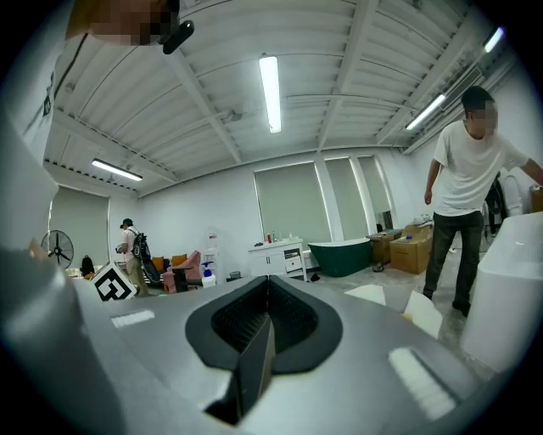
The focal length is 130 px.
### Find the distance between the surface at (188, 145) and the camera. In centimeters, please. Digits only.
200

### How far into the scene is the surface at (317, 114), counting from the camera (centimeters)? Digits only.
182

### What distance separates the surface at (329, 273) from the camera (centimeters)? Digits only.
205

### quick q: the surface at (343, 219) under 600 cm from the cam?
Yes.

### Could you work out the distance between the surface at (317, 114) and the surface at (155, 211) (centimeters)? Digits only.
460

### How far does the surface at (155, 211) lie from the point of view of this shot (centimeters)? Digits only.
299

### distance from camera to the surface at (271, 205) (centimeters)? Digits only.
285

### How far would I have to move to get from the surface at (188, 145) to the surface at (162, 228) in a straight line (centimeters)? Digits only.
236

